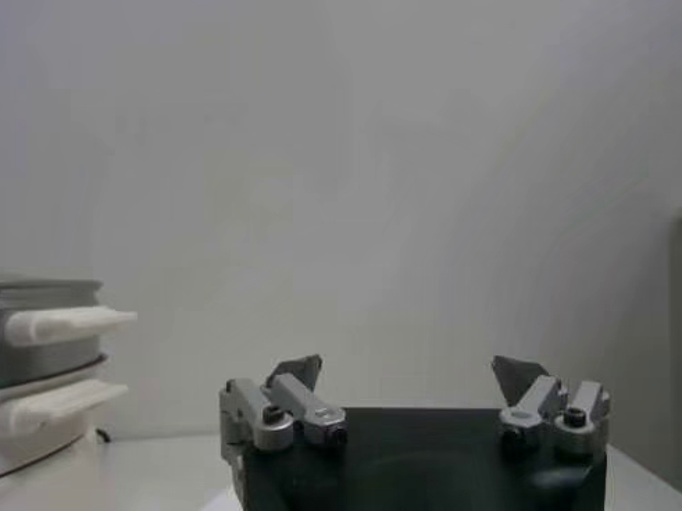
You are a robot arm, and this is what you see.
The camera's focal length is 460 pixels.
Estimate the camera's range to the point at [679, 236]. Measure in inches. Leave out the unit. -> 27.5
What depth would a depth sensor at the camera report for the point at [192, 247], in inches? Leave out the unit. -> 26.8
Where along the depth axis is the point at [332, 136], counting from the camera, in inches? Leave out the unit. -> 27.0
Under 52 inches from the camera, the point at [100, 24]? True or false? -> true
